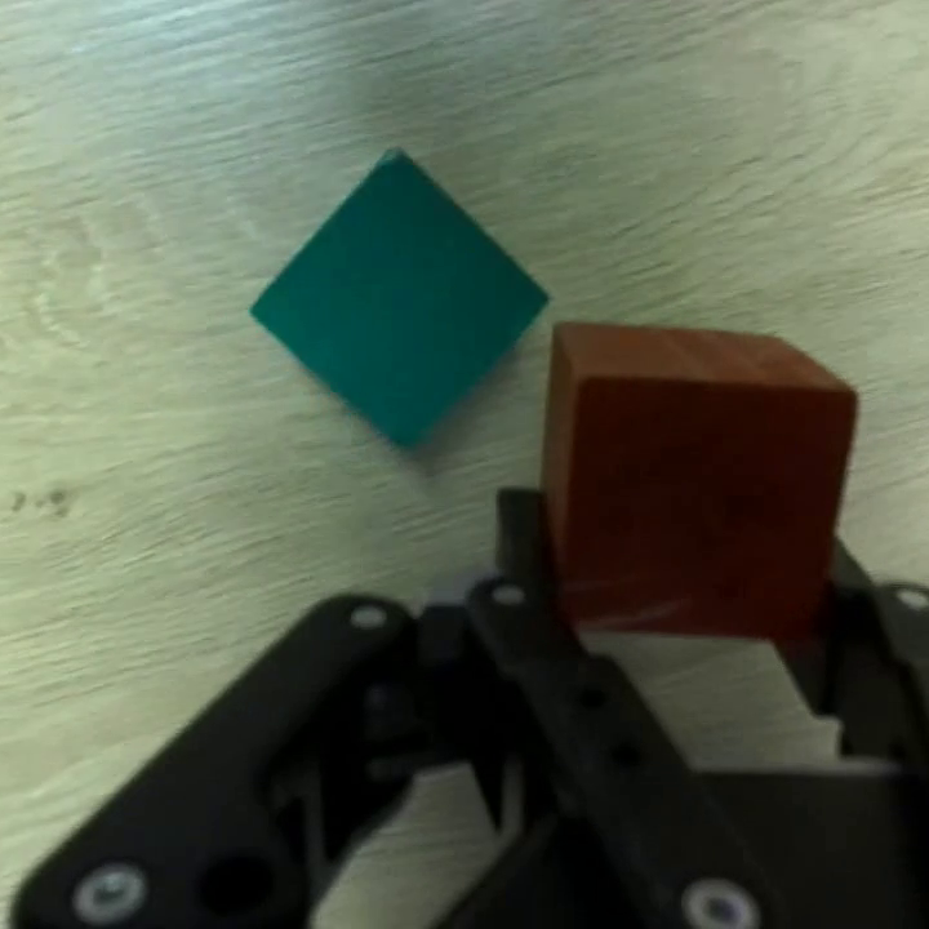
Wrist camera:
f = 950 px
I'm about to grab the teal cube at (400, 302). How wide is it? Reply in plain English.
To fit around the teal cube at (400, 302), the fingers should spread 2.0in.
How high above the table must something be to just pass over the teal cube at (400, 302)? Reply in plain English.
Measured up from the table, the highest point of the teal cube at (400, 302) is at 2.1in.
